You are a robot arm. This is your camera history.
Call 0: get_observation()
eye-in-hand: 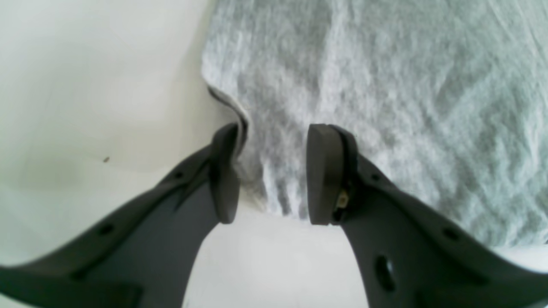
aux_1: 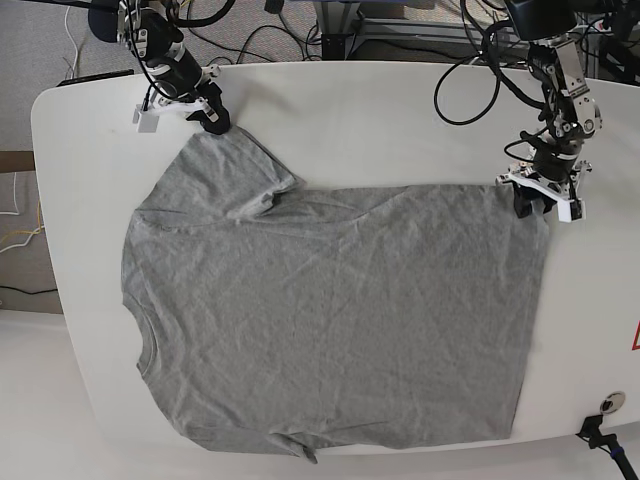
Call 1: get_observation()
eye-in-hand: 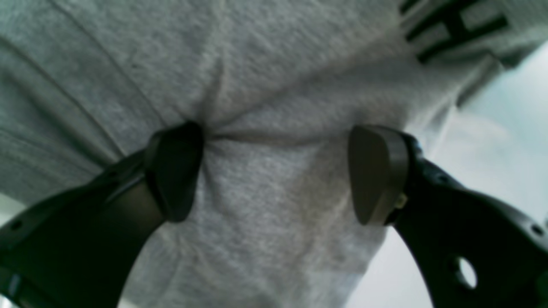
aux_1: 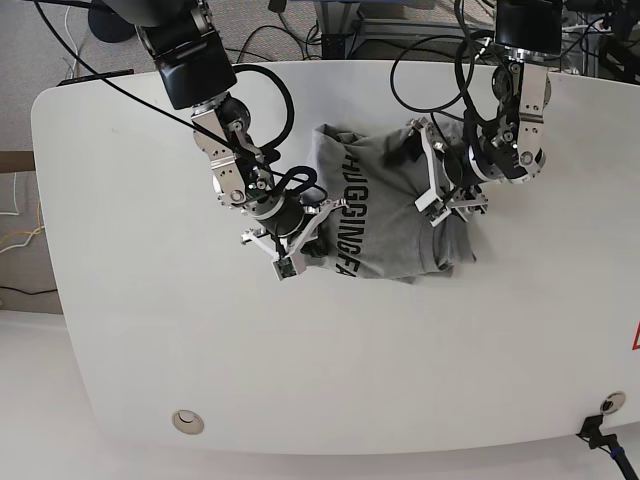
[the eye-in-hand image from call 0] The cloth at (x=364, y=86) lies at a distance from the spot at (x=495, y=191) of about 4.2 inches.
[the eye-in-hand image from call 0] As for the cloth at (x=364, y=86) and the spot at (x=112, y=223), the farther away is the cloth at (x=364, y=86).
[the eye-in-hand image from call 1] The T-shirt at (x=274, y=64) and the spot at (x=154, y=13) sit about 2.3 inches from each other.
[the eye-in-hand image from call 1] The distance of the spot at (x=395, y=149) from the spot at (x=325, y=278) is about 2.9 inches.
